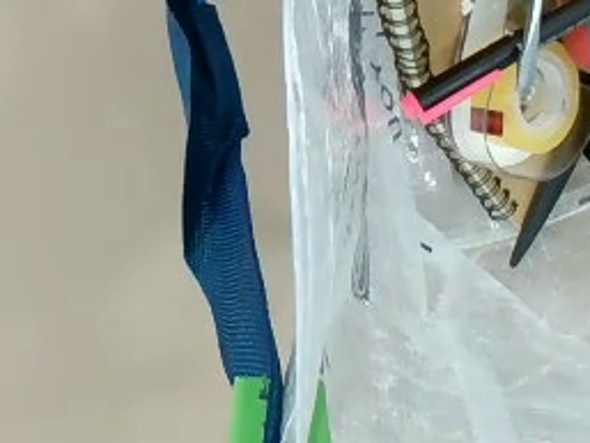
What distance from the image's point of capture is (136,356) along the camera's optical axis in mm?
385

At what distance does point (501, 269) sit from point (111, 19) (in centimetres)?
19.4

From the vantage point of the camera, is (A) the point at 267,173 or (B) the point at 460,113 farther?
(A) the point at 267,173

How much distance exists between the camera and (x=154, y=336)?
383mm

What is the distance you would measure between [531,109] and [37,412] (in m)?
0.269

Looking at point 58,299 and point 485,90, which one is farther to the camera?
point 58,299

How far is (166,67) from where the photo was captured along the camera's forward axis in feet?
1.136

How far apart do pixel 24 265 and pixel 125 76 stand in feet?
0.324

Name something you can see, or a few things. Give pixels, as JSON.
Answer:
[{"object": "navy strap", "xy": [221, 212]}]

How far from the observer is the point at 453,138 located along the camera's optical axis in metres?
0.320

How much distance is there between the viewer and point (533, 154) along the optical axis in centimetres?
32.0

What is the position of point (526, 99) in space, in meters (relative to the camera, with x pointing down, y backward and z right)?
(-0.045, -0.302, 0.087)

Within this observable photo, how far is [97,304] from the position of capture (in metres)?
0.376

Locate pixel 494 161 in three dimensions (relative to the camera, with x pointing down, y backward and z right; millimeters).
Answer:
(-23, -321, 79)

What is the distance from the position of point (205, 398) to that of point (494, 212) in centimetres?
16.5

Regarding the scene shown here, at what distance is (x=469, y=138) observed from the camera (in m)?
0.317

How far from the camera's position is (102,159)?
356 mm
